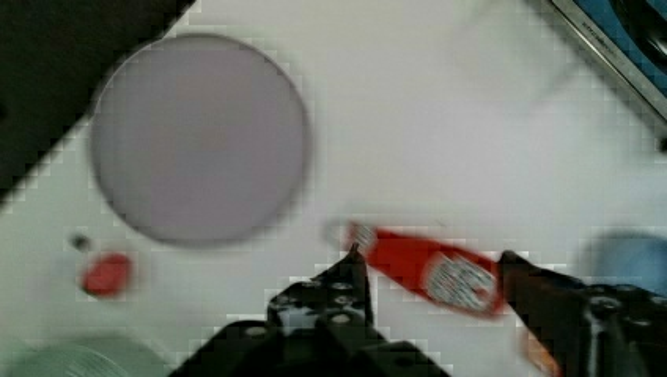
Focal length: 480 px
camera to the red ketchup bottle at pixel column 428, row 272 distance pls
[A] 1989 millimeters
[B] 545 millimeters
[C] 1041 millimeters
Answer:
[B]
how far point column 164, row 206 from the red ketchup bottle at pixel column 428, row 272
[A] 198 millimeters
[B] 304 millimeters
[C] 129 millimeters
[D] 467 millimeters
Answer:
[B]
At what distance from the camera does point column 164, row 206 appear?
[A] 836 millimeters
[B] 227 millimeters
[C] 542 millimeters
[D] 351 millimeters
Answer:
[C]
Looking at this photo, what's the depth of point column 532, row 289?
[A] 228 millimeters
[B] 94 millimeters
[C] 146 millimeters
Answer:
[C]
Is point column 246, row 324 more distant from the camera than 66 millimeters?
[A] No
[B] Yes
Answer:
[B]
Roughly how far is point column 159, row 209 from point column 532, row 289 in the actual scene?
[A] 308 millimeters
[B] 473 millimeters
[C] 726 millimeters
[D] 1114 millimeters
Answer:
[B]
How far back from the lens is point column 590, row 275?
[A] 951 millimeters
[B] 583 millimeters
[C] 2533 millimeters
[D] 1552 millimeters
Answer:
[B]
